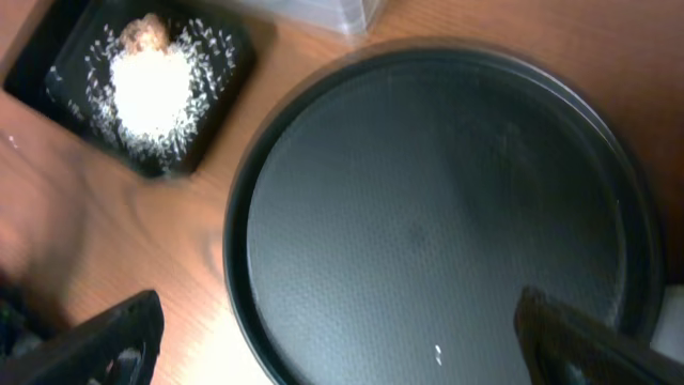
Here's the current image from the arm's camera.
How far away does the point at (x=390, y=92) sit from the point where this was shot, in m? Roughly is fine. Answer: 0.34
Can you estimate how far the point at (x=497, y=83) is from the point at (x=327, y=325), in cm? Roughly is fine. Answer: 27
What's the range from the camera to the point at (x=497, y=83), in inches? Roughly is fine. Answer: 13
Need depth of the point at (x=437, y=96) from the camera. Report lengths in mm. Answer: 329
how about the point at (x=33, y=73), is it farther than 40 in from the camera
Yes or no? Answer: No
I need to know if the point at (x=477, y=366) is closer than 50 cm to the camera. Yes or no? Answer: Yes
